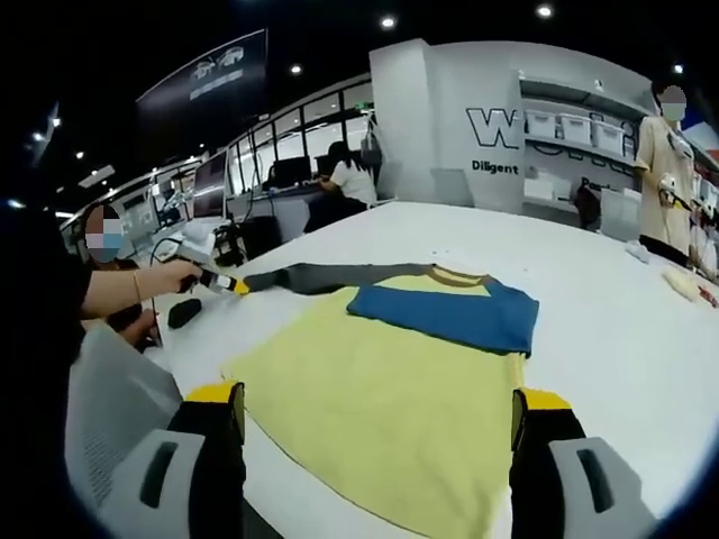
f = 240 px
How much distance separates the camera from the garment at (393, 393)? Roughly 0.242 m
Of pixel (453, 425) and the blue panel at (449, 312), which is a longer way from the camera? The blue panel at (449, 312)
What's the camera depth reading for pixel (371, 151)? Roughly 2.385 m
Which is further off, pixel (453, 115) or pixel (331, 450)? Pixel (453, 115)
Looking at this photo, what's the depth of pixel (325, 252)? Roughly 0.643 m
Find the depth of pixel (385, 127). Roughly 2.273 m
